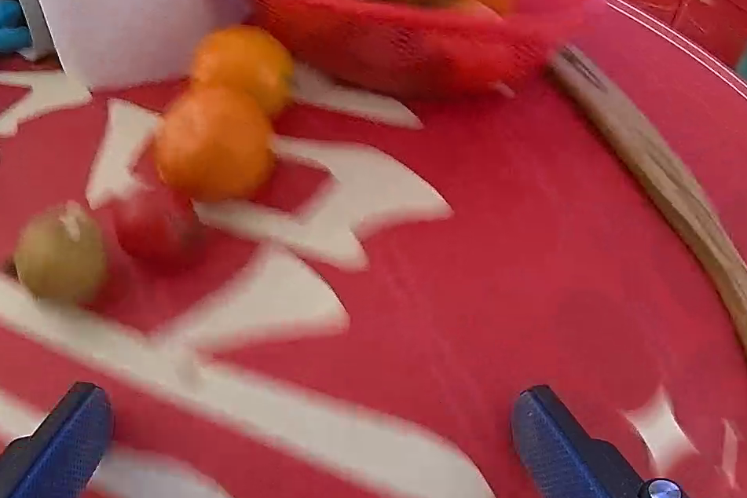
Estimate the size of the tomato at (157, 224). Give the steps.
Actual span ≈ 2.1 cm
Edges: (157, 187), (157, 265)
Span in pixels = 265 - 187 = 78 px
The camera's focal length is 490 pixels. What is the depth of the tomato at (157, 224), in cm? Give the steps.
Distance from the camera = focal length × actual span / span in pixels = 490 × 2.1 / 78 = 13.2 cm
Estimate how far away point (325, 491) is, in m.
0.10
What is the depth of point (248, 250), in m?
0.14
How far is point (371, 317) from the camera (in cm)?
12.8
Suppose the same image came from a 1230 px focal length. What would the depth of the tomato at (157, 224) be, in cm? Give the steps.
Distance from the camera = focal length × actual span / span in pixels = 1230 × 2.1 / 78 = 33.1 cm
